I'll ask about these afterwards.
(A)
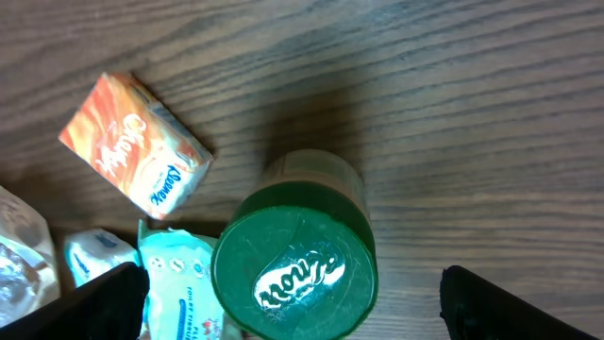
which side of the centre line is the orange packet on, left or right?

left

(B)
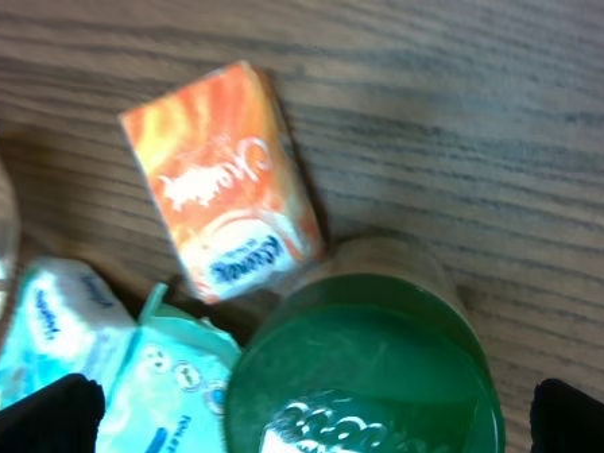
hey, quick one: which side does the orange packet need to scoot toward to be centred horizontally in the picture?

right

